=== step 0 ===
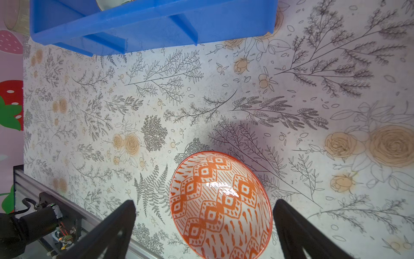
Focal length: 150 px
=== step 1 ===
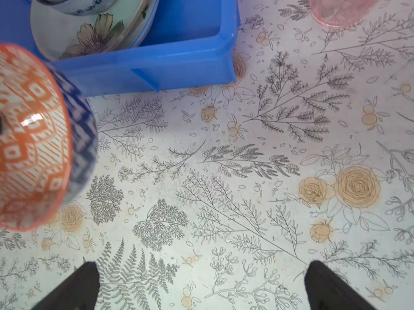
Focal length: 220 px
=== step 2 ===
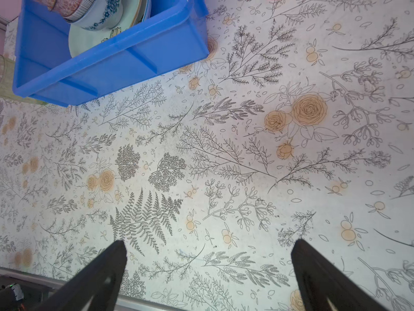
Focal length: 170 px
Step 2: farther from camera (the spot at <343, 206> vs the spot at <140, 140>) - the spot at <140, 140>
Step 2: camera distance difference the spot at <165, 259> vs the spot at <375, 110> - 84mm
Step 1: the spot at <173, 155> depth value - 278mm
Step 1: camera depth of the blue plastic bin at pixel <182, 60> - 185mm
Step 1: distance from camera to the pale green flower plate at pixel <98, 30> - 279mm
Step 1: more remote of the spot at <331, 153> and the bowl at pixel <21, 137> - the spot at <331, 153>
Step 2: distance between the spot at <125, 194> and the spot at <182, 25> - 268mm
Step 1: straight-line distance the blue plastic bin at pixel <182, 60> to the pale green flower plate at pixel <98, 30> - 172mm
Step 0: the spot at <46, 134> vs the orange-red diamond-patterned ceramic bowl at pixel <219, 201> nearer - the orange-red diamond-patterned ceramic bowl at pixel <219, 201>
